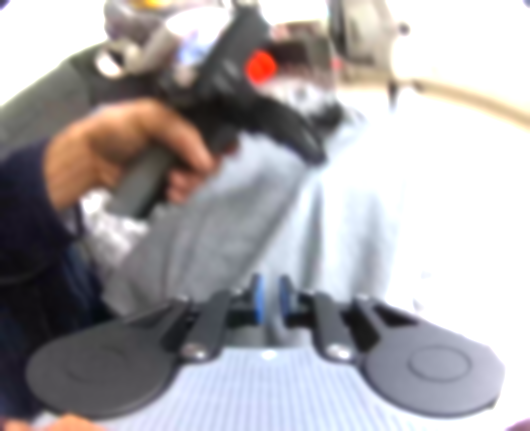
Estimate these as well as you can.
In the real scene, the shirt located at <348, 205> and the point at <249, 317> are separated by 15.0 cm, point to point.
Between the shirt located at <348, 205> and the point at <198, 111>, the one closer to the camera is the point at <198, 111>.
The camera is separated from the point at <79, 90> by 61.0 cm.
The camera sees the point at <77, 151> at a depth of 13.6 cm.
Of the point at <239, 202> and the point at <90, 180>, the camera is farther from the point at <239, 202>.
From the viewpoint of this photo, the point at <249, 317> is 9.6 cm away.
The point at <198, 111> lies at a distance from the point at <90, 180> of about 9.8 cm.
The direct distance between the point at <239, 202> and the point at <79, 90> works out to 88.0 cm.
